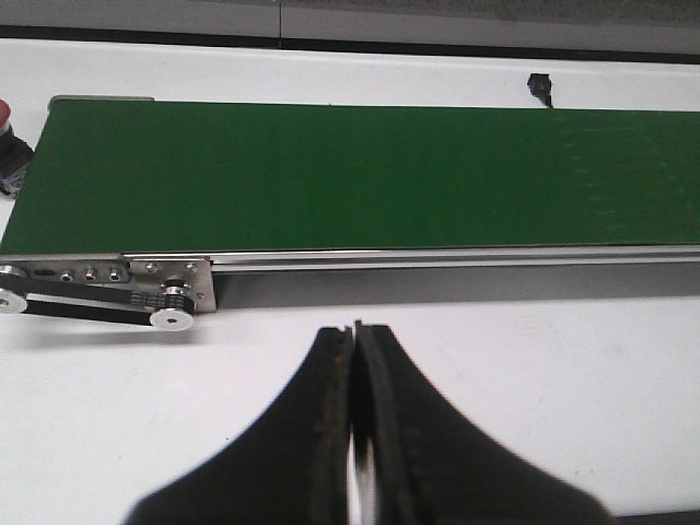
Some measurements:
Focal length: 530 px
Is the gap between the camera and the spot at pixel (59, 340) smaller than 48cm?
yes
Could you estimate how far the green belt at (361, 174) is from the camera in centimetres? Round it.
40cm
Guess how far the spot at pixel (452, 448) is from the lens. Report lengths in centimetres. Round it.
7cm
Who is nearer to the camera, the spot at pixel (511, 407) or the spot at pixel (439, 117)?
the spot at pixel (511, 407)
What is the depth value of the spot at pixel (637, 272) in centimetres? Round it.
46cm
